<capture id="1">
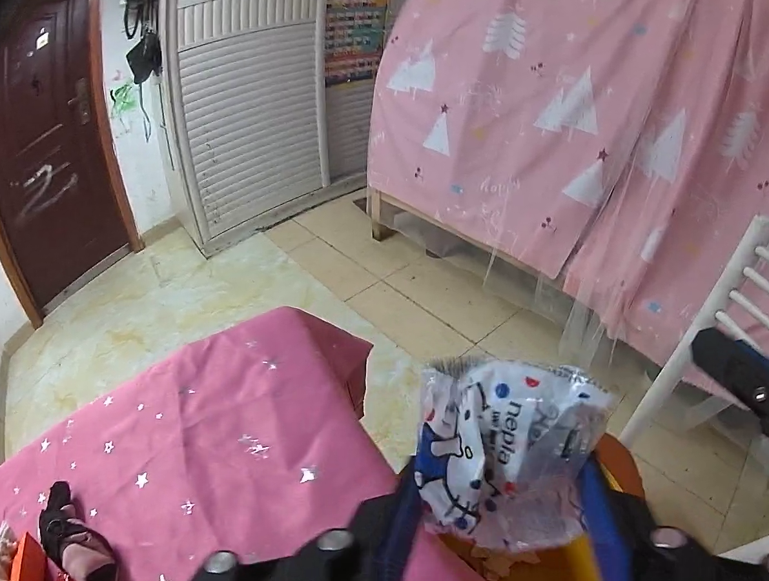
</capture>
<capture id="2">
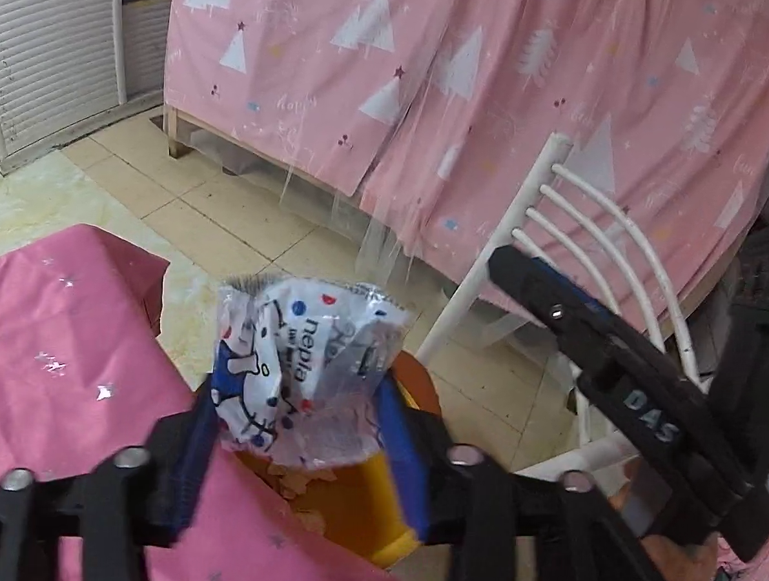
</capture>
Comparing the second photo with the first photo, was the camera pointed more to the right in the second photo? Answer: yes
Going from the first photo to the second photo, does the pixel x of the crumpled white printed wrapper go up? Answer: no
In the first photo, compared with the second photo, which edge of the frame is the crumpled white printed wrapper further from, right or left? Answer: left
